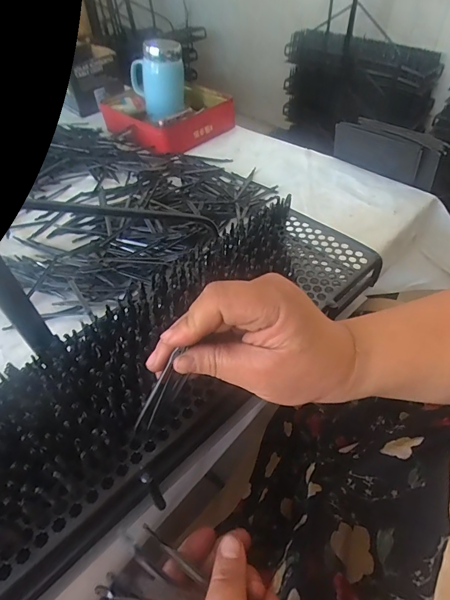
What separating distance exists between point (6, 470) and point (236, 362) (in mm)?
157

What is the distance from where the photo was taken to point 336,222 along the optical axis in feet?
1.866

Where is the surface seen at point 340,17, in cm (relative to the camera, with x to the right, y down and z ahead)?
(40.0, -97.8, 128.8)

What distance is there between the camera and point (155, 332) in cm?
29.6

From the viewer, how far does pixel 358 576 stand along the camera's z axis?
0.846 ft

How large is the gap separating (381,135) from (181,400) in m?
0.540

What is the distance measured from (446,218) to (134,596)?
63.5 centimetres

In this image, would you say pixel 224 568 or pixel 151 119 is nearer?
pixel 224 568

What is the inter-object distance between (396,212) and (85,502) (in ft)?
1.774

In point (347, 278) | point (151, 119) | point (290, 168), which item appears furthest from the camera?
point (151, 119)

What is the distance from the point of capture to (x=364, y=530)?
11.02 inches

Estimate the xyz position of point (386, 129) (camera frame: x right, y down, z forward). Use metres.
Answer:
(0.258, -0.274, 0.596)

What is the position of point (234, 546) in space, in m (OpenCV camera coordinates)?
(0.006, 0.156, 0.235)

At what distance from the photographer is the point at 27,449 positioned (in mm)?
237

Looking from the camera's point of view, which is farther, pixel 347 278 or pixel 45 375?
pixel 347 278

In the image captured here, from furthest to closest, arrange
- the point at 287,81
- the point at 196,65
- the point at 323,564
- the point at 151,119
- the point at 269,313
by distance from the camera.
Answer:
the point at 196,65
the point at 287,81
the point at 151,119
the point at 323,564
the point at 269,313

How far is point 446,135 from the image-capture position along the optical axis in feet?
4.237

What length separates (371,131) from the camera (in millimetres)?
603

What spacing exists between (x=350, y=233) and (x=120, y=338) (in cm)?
40.0

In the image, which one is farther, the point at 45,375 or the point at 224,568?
the point at 45,375

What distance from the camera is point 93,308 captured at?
1.508ft

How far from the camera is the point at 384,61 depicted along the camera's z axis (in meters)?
1.321

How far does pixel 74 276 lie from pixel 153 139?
35.9 centimetres
